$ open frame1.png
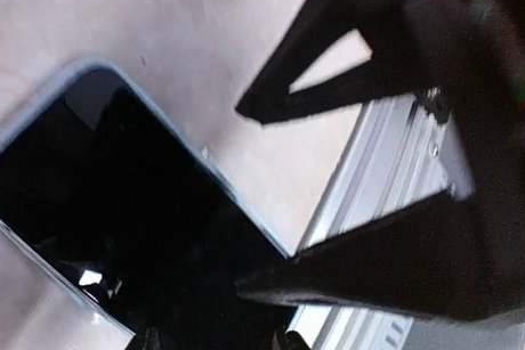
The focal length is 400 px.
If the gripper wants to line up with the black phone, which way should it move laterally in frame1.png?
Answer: left
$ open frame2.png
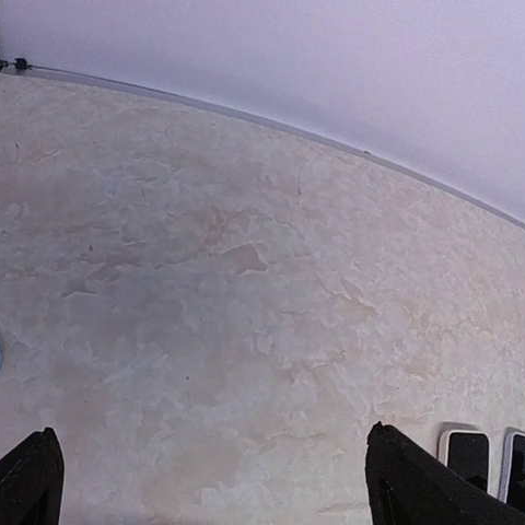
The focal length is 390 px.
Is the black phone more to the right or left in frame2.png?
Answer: right
